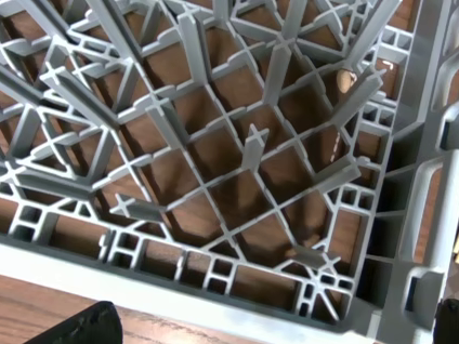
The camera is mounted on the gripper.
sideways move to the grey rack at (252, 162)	Left by 0.016 m.
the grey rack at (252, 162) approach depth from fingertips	0.159 m.
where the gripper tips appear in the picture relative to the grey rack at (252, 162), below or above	Below.
